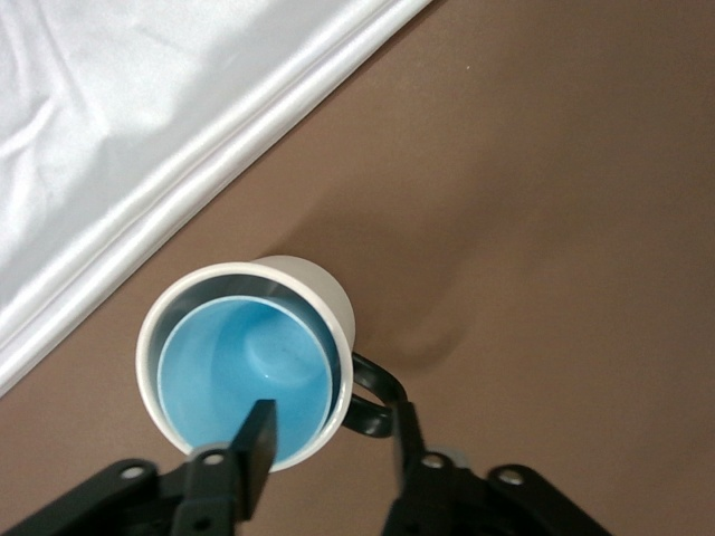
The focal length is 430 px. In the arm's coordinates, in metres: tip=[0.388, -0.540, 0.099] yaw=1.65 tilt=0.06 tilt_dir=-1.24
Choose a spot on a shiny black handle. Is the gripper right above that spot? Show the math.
Shiny black handle: pixel (369, 418)
Spot straight below the gripper: (338, 417)
Gap right in the picture ≈ 0.012 m
Gap up in the picture ≈ -0.010 m
Picture right, in the arm's axes = (cos(yaw), sin(yaw)) = (cos(1.65), sin(1.65)) = (-0.079, 0.997)
Picture up, in the arm's axes = (-sin(yaw), cos(yaw)) = (-0.997, -0.079)
Move = gap right × picture right + gap up × picture up = 0.012 × (-0.079, 0.997) + (-0.010) × (-0.997, -0.079) = (0.009, 0.013) m
New position = tip + move = (0.388, -0.540) + (0.009, 0.013) = (0.397, -0.527) m
Length of the move = √(0.009² + 0.013²) = 0.016 m
Lined up (within 0.02 m)? 0.016 < 0.02, so yes
